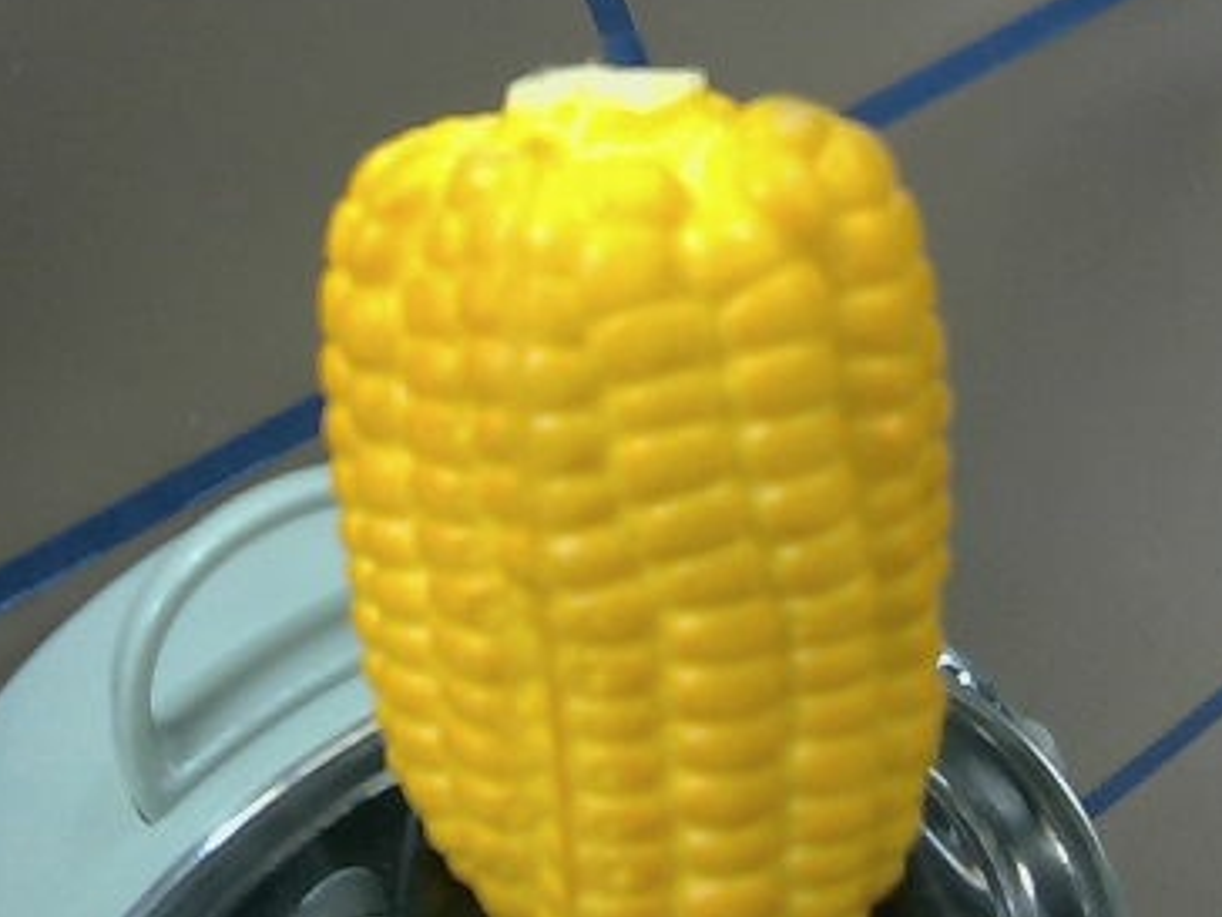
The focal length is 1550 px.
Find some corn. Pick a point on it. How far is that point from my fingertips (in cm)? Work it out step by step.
Where the fingertips would meet: at (646, 862), depth ≈ 16.0 cm
Corn: at (639, 398), depth ≈ 10.7 cm
Forward = object depth − fingertip depth = 10.7 − 16.0 = -5.3 cm
Right of the fingertips ≈ -0.4 cm
Down from the fingertips ≈ -5.1 cm
Distance = √(forward² + right² + down²) = √((-5.3)² + (-0.4)² + (-5.1)²) = 7.4 cm
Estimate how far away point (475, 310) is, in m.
0.11
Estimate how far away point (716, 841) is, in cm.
11.6
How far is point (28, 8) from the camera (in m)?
0.34
